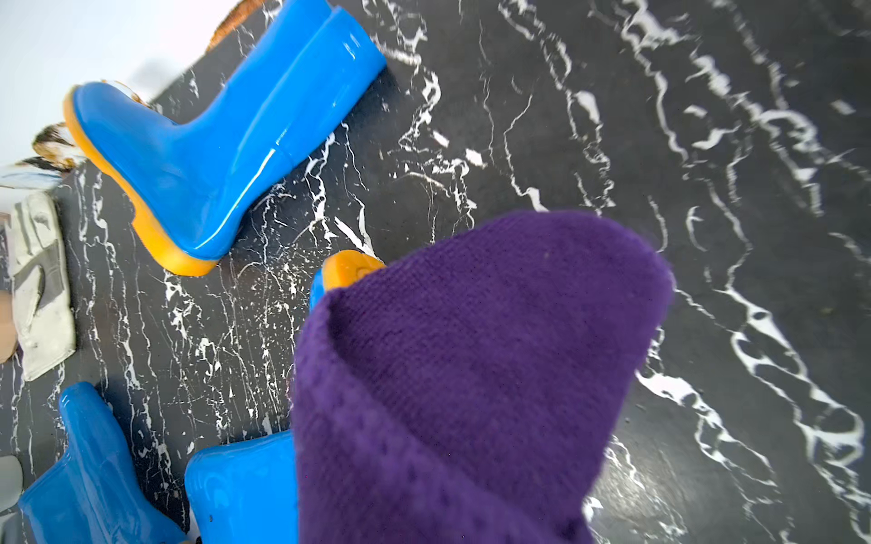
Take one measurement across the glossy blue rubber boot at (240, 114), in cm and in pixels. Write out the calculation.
Real size ≈ 26.7 cm
Edge pixels: (125, 190), (365, 32)
Size in pixels = √((365 − 125)² + (190 − 32)²) = 287 px
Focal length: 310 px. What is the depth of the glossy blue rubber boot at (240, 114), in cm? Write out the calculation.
Distance from the camera = focal length × real size / size in pixels = 310 × 26.7 / 287 = 28.8 cm
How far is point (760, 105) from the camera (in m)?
0.19
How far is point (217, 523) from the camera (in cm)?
27.4
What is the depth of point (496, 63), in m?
0.25
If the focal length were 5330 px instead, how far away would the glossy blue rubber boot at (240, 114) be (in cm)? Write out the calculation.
Distance from the camera = focal length × real size / size in pixels = 5330 × 26.7 / 287 = 495.9 cm
